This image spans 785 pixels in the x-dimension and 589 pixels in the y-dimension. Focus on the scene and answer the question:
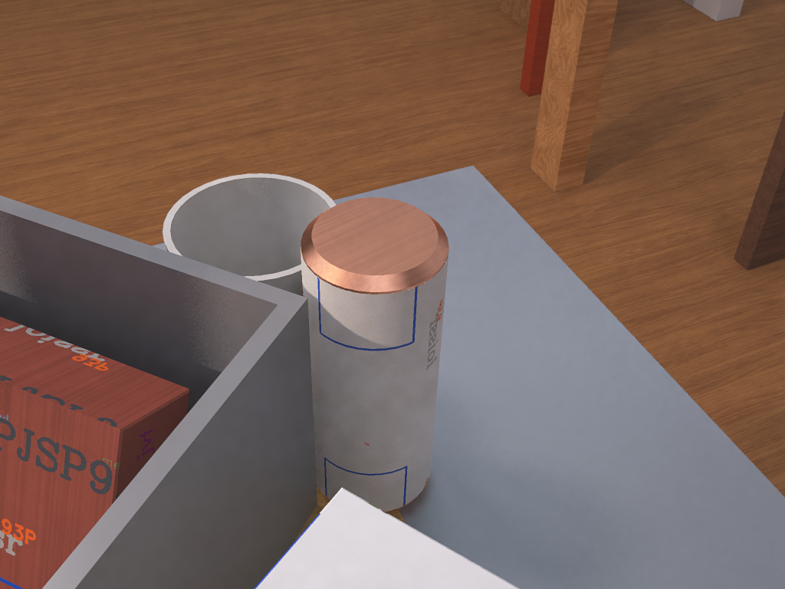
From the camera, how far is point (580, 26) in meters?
1.542

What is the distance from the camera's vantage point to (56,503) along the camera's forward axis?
0.327m

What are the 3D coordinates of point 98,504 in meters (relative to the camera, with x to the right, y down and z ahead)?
(-0.100, 0.071, 0.319)

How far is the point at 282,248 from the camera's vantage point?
424 millimetres

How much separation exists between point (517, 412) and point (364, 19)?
1984 millimetres

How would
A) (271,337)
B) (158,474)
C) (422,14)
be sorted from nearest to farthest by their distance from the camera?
(158,474)
(271,337)
(422,14)

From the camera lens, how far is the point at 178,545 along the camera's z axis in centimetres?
29.0

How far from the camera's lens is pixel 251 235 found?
42.0 cm

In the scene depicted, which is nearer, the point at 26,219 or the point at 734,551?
the point at 26,219

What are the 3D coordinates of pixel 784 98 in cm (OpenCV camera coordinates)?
(85.9, -42.9, 205.0)

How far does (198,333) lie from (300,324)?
49mm

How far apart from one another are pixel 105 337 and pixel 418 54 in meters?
1.874

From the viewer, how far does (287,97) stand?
6.558ft

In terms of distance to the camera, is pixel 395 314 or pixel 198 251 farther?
pixel 198 251

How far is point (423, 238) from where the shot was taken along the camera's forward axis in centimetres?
33.1

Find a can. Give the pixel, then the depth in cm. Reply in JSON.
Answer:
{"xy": [374, 346], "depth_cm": 33.2}

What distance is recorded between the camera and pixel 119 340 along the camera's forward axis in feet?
1.247

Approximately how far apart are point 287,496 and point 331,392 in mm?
48
